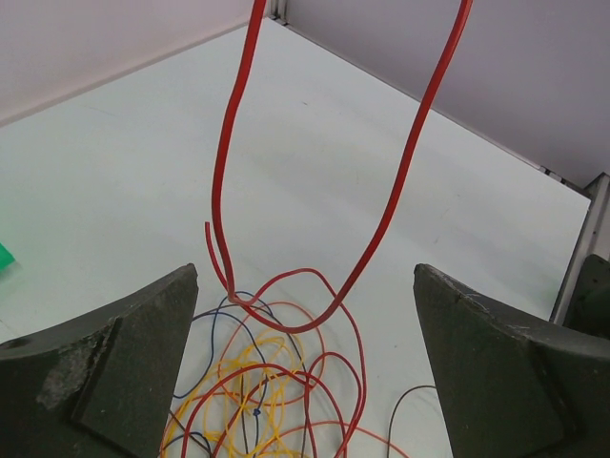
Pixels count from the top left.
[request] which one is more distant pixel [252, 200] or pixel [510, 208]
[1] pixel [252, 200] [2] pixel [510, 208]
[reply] 2
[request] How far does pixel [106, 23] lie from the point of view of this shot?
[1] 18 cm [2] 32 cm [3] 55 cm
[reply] 3
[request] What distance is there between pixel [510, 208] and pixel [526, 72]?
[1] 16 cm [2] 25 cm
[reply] 2
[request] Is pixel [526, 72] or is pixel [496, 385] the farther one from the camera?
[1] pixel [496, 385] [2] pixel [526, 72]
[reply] 2
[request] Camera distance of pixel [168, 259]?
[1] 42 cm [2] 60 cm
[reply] 1
